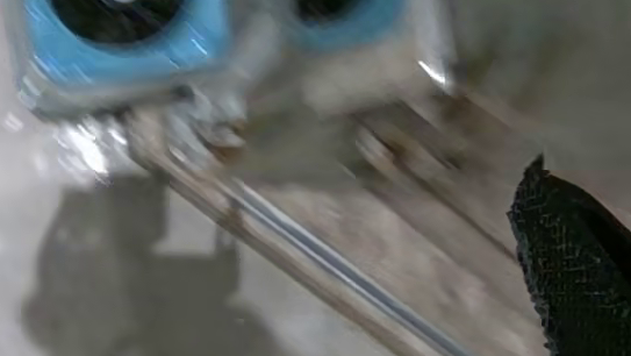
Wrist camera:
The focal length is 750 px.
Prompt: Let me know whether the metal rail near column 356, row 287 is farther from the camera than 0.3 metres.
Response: Yes.

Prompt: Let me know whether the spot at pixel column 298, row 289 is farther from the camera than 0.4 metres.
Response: Yes.

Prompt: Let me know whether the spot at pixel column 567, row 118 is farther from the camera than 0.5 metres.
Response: Yes.

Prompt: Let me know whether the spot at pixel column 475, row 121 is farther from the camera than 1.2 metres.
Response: No.

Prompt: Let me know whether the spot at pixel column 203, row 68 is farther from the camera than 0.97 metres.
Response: No.

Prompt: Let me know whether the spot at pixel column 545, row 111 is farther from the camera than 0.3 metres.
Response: Yes.

